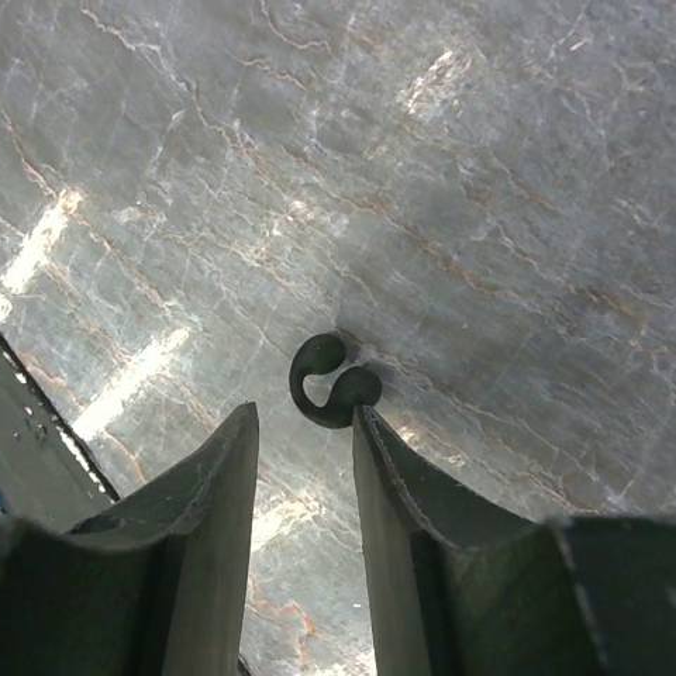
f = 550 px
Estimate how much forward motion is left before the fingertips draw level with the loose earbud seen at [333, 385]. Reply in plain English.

Moving straight along its axis, the tool tip reaches the level of the loose earbud seen at [333, 385] after 14mm.

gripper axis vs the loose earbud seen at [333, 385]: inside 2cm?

yep

